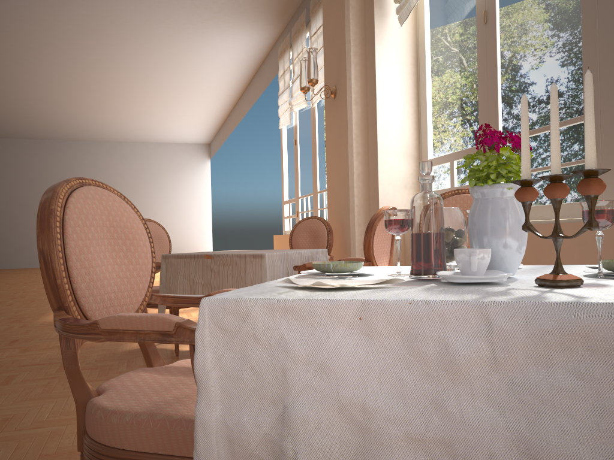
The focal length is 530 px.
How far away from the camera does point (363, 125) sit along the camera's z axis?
4130 mm

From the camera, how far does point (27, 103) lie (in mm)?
12313

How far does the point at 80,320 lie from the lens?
1097 millimetres

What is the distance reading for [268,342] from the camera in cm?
77

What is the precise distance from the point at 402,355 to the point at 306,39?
21.9 ft

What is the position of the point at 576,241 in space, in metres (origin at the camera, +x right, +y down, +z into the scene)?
(1.22, 0.02, 2.41)

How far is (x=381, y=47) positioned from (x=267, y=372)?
3652mm

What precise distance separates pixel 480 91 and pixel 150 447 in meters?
2.98

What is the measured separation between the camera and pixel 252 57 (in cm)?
951

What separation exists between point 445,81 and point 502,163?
2.93 meters

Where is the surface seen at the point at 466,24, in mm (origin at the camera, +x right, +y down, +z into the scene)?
(1036, -1379, 3461)

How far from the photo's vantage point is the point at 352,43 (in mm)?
4110

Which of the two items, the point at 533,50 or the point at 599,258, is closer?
the point at 599,258

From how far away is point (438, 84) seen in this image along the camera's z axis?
3.80 metres

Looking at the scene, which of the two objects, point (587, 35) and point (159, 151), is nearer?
point (587, 35)

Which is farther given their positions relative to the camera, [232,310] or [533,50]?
[533,50]

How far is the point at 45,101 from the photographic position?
12.1 m

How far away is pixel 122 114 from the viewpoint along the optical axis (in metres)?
13.6

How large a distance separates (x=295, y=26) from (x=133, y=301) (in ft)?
21.3

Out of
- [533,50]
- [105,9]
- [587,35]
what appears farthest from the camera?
[105,9]

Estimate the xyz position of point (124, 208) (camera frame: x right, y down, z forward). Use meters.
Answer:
(-0.49, -0.07, 1.41)

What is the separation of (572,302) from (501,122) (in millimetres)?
2726

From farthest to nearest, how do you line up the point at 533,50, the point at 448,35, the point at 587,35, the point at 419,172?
the point at 419,172
the point at 448,35
the point at 533,50
the point at 587,35
